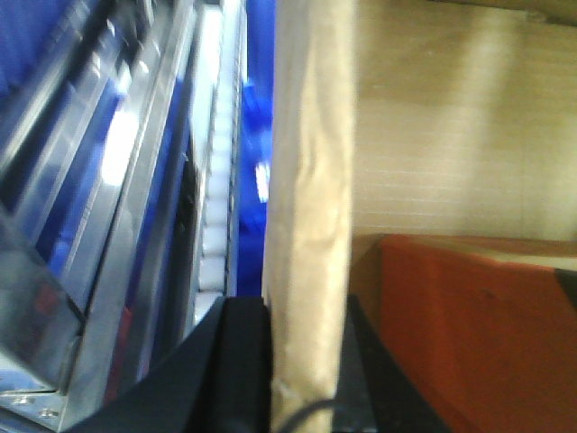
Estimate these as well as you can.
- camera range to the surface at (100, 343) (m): 0.333
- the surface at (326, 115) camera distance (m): 0.080
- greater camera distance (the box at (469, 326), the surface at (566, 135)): surface at (566, 135)
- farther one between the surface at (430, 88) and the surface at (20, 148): surface at (20, 148)
